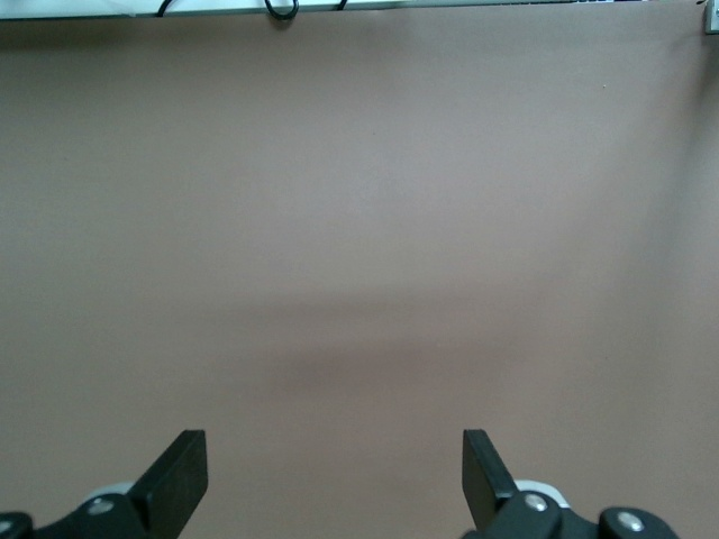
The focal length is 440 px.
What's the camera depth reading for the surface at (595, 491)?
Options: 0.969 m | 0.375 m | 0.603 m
0.603 m
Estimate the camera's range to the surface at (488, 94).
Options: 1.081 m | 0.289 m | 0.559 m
0.559 m
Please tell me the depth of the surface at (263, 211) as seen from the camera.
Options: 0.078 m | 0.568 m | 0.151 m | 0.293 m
0.568 m
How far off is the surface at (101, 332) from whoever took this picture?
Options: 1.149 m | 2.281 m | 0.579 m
0.579 m
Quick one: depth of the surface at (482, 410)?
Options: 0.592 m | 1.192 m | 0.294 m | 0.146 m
0.592 m
